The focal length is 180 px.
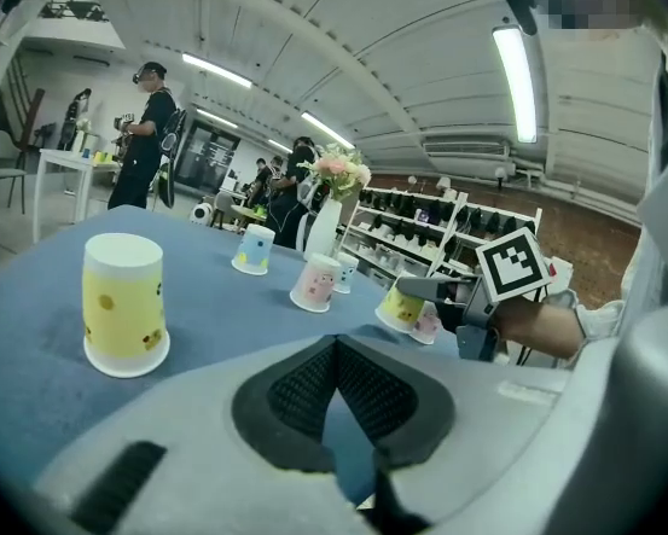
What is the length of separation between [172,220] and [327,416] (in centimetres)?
55.5

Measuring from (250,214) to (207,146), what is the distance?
4.654 m

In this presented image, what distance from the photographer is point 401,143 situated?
2.958 m

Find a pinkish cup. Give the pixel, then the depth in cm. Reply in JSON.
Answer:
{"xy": [427, 327], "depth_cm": 32.2}

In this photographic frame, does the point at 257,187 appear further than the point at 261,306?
Yes

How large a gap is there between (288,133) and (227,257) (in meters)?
5.533

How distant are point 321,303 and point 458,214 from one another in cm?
254.6

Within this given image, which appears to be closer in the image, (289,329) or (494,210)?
(289,329)

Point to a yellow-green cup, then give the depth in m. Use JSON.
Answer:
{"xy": [401, 304], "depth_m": 0.263}

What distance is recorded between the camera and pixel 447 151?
216.3cm

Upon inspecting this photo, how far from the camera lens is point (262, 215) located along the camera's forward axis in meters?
1.690

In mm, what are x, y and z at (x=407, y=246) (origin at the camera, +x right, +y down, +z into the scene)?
(1114, -297, 2630)

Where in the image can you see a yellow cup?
(123, 301)

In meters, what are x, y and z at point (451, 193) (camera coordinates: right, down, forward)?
(1.703, -1.031, 2.234)

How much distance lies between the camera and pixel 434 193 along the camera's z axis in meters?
2.728

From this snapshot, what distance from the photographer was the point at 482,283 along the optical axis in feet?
0.564

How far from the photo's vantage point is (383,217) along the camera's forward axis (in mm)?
3117

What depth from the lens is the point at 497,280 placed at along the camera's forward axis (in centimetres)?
15.6

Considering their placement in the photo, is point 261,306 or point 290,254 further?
point 290,254

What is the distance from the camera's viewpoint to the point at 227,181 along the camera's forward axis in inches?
125.12
